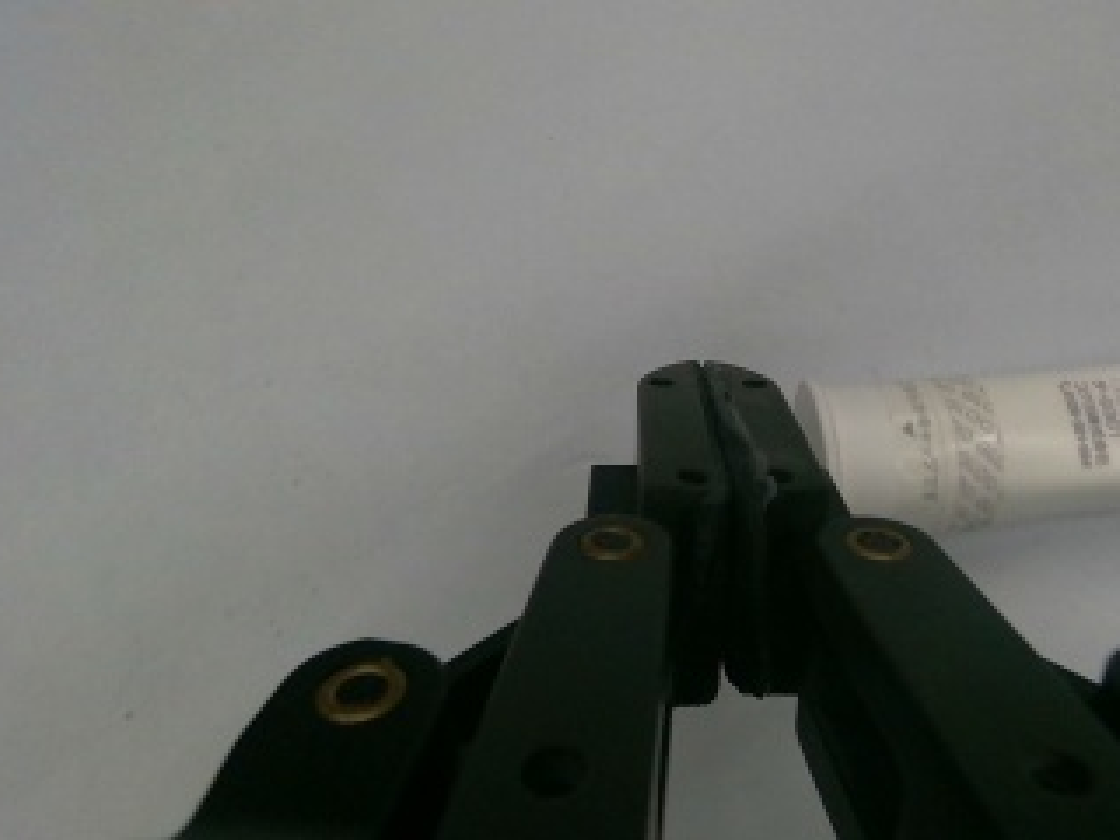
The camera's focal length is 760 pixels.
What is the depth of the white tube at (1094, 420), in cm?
11.2
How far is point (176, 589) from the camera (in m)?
0.14
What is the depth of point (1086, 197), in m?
0.15
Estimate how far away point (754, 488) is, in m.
0.08
